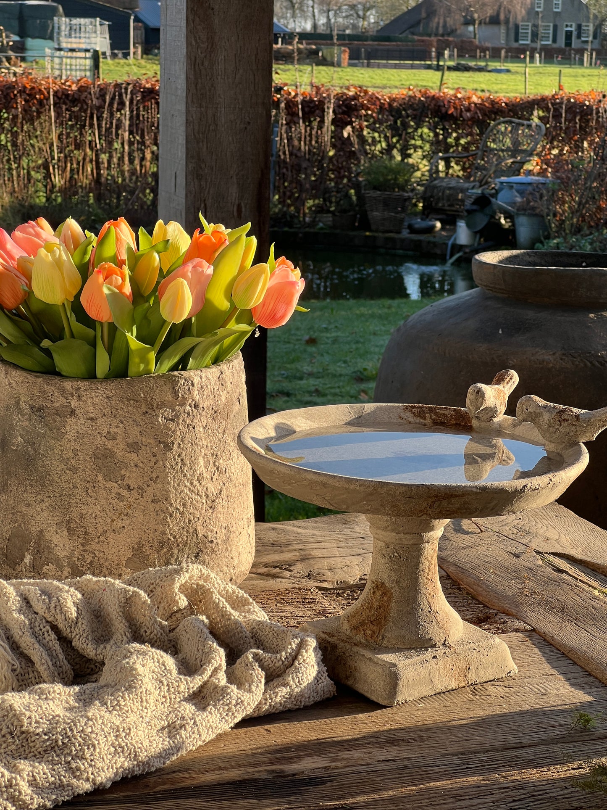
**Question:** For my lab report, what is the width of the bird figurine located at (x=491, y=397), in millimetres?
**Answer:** Close to 35 mm.

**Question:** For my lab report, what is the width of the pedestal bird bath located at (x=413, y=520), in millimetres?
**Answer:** Close to 248 mm.

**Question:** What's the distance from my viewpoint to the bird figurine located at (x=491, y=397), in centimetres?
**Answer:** Its depth is about 118.3 cm.

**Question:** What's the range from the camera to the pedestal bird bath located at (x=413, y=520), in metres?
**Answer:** Maybe 1.096 m.

